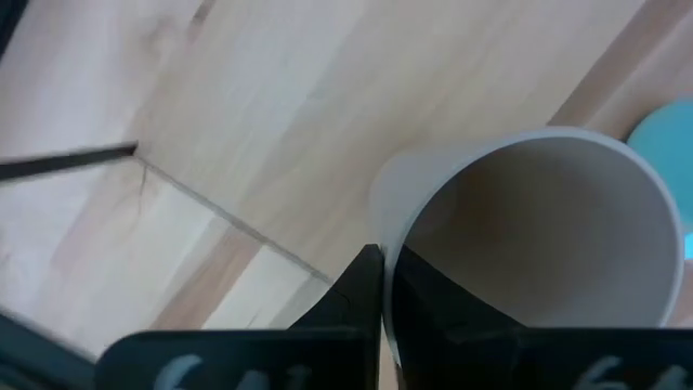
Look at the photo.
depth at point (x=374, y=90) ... 20 centimetres.
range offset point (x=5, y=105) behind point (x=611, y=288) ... 14 centimetres.
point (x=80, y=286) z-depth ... 28 centimetres.
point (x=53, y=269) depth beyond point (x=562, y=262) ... 15 centimetres.
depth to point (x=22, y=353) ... 29 centimetres.
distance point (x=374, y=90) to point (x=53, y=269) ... 29 centimetres.
